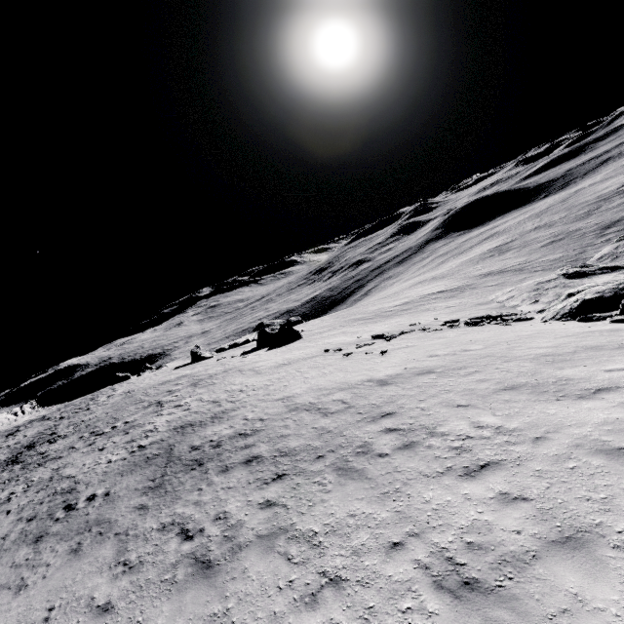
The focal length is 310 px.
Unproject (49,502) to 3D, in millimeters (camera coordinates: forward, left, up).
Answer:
(14961, 12600, -9140)

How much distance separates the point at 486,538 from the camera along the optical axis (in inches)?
209

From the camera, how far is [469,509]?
19.6 feet

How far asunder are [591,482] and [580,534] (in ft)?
4.05

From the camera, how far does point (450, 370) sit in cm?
1331

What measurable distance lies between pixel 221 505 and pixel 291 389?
8309 millimetres

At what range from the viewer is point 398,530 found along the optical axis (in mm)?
6137

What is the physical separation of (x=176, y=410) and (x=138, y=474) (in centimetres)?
752

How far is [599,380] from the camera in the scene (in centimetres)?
880

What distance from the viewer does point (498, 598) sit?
4.40 meters

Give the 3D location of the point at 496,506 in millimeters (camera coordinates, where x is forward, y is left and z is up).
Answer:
(5824, -3449, -3631)

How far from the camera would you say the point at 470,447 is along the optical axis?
7723 millimetres

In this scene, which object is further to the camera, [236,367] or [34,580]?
[236,367]

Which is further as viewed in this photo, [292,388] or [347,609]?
[292,388]

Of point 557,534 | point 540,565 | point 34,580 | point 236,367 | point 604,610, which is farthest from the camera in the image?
point 236,367

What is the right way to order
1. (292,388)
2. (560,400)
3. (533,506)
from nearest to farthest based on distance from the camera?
(533,506) < (560,400) < (292,388)

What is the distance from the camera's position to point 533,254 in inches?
2019

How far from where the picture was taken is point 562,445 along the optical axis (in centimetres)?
671

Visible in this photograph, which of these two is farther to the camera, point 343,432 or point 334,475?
point 343,432

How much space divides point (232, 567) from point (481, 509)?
5395 millimetres

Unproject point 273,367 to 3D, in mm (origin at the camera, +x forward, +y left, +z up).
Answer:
(24672, 3045, -4356)

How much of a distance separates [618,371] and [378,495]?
783 cm

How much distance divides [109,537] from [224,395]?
10815mm
